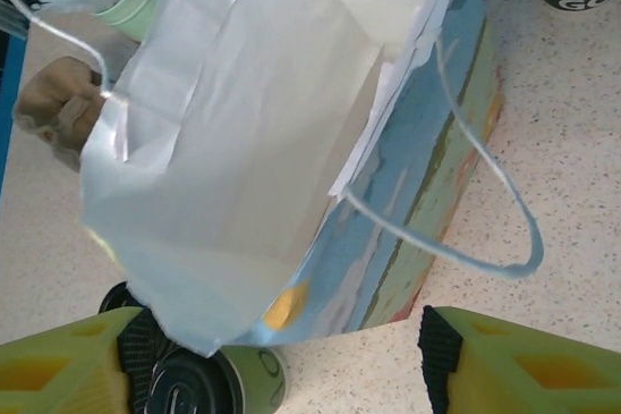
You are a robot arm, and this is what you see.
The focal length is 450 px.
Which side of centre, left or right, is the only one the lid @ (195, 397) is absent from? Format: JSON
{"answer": "right"}
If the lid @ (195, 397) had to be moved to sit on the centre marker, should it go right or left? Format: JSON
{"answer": "right"}
